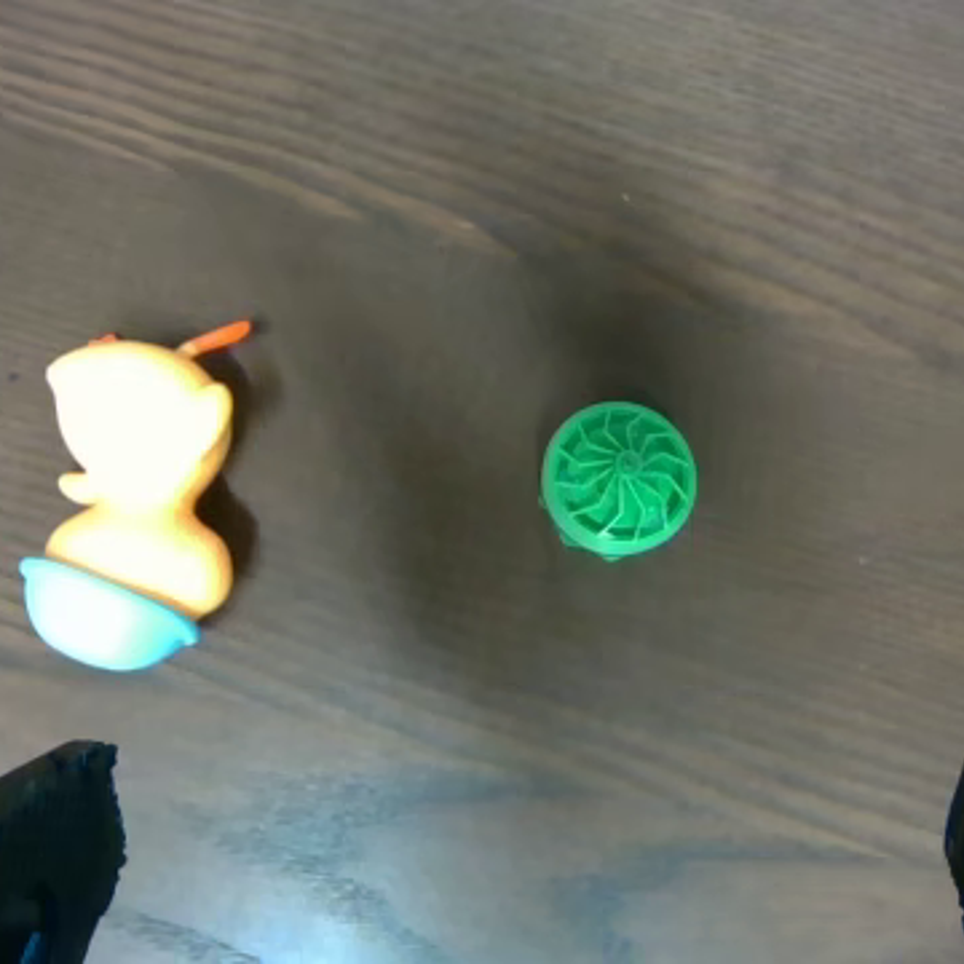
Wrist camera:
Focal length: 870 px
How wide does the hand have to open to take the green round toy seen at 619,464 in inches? 2 in
